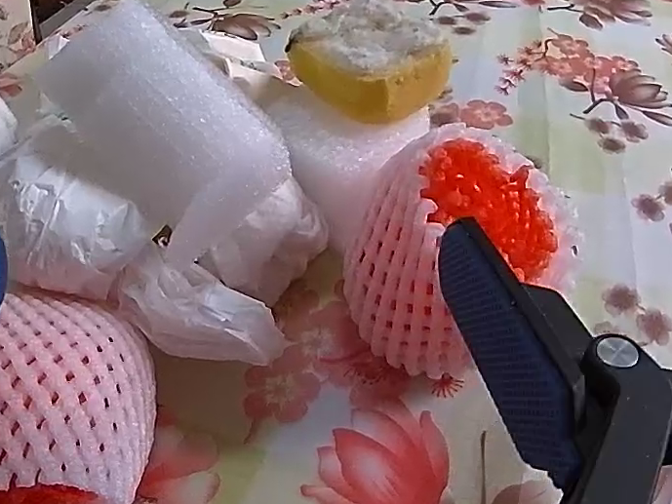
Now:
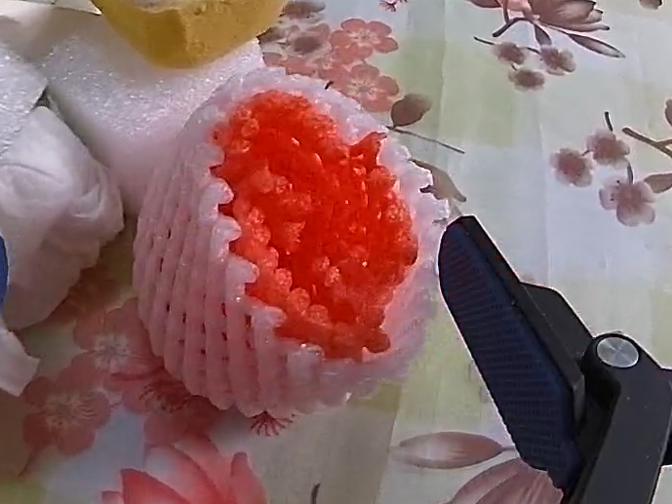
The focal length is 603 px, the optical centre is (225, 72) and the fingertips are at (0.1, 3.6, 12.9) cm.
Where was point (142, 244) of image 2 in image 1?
[353, 255]
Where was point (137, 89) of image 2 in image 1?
[346, 138]
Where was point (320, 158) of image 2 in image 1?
[490, 183]
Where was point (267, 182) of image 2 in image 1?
[458, 199]
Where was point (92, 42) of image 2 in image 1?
[299, 105]
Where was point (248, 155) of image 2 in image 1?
[444, 182]
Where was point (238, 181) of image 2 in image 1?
[440, 199]
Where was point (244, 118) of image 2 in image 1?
[442, 156]
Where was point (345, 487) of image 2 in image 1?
[505, 432]
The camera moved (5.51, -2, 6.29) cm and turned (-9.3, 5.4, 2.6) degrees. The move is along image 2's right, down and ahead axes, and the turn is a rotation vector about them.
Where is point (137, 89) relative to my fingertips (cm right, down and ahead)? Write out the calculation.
Match in image 1: (346, 138)
Lens distortion: small
With the camera's turn undone = (346, 138) rotated by (9.3, -5.4, -2.6) degrees = (288, 35)
Disparity in x = 288 - 137 = 151 px
Pixels from centre = 288 - 225 = 63 px
Depth = (focal length * move right - pixels from centre * move ahead) / disparity = (603 * 5.51 - 63 * 6.29) / 151 = (3322.53 - 396.27) / 151 = 2926.26 / 151 = 19.4 cm
Right of the camera = (x - centre x) * depth / focal length = (137 - 225) * 19.4 / 603 = -2.8 cm
Down from the camera = (y - centre y) * depth / focal length = (89 - 72) * 19.4 / 603 = 0.5 cm
Offset = (right, down, depth) - fingertips = (-2.8, 0.5, 19.4) - (0.1, 3.6, 12.9) = (-2.9, -3.1, 6.5) cm
Would closing now pinch that exact spot? no
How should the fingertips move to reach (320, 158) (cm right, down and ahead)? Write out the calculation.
Match in image 1: (490, 183)
Lens distortion: too large to triangulate
Depth by eye ~ 14.6 cm
Right of the camera = (x - centre x) * depth / focal length = (320 - 225) * 14.6 / 603 = 2.3 cm
Down from the camera = (y - centre y) * depth / focal length = (158 - 72) * 14.6 / 603 = 2.1 cm
Offset = (right, down, depth) - fingertips = (2.3, 2.1, 14.6) - (0.1, 3.6, 12.9) = (2.2, -1.5, 1.7) cm
Would closing now pinch that exact spot? no
